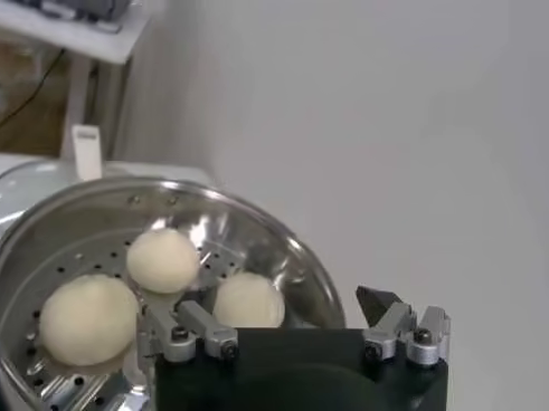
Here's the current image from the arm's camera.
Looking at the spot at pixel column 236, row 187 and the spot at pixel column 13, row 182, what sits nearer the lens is the spot at pixel column 13, row 182.
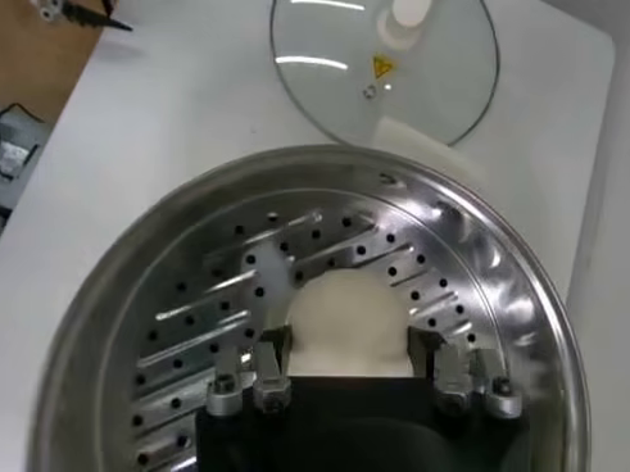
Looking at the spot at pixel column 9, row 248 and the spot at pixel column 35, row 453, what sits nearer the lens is the spot at pixel column 35, row 453.
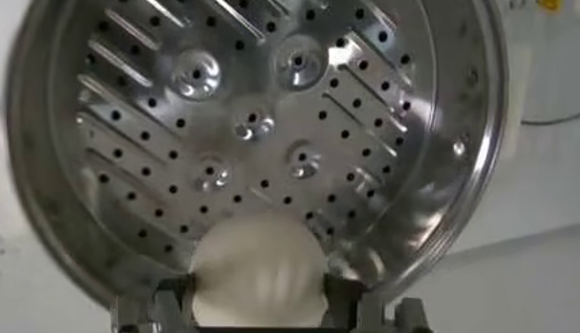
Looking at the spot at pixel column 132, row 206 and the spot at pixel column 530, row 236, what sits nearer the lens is the spot at pixel column 132, row 206.
